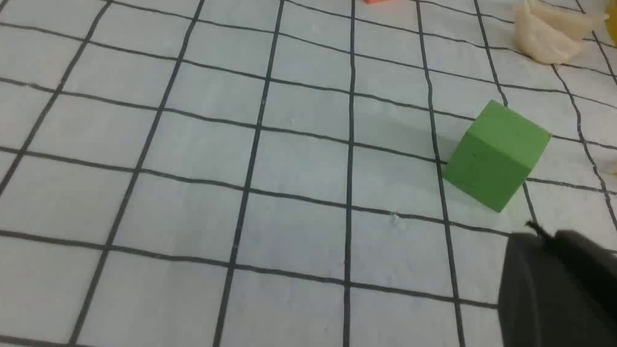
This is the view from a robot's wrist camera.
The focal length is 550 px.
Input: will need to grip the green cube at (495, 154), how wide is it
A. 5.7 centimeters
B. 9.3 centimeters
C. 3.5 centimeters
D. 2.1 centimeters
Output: C
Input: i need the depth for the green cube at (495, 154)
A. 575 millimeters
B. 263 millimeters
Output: B
